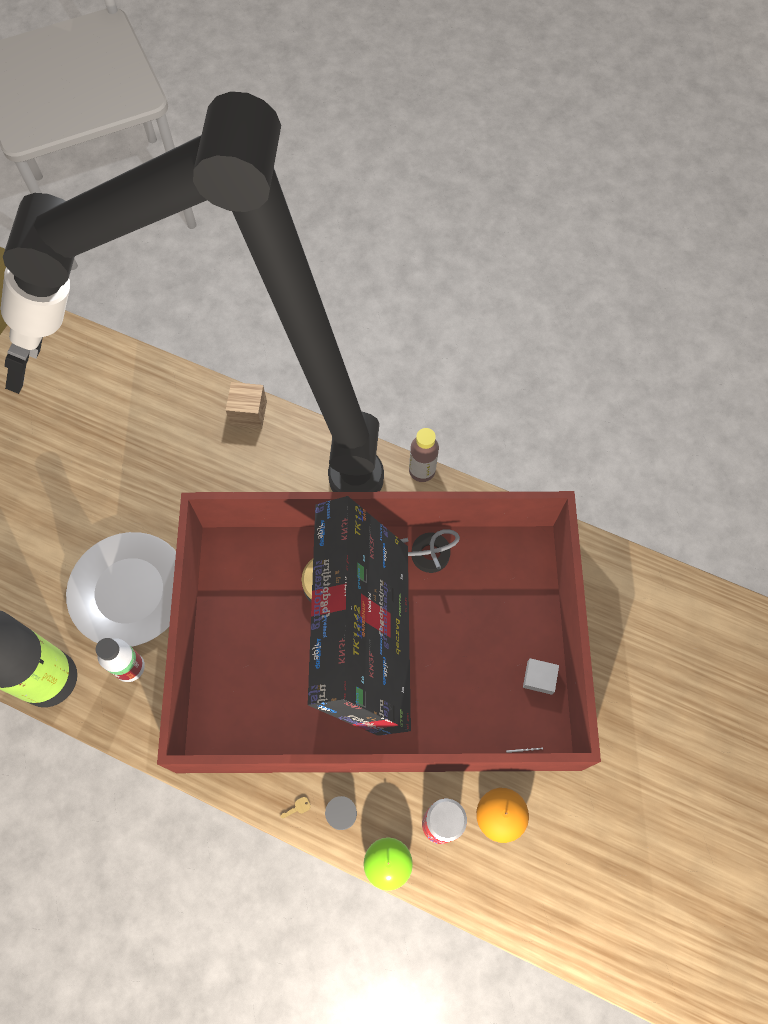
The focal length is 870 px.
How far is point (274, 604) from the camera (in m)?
1.37
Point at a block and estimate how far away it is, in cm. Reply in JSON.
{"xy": [541, 676], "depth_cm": 131.1}
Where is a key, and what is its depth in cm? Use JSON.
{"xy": [298, 807], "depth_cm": 125.8}
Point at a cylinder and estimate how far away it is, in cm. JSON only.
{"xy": [341, 813], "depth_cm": 123.2}
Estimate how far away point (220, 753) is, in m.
1.29
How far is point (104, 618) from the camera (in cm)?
136.1
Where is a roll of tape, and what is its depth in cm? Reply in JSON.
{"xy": [425, 562], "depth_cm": 138.2}
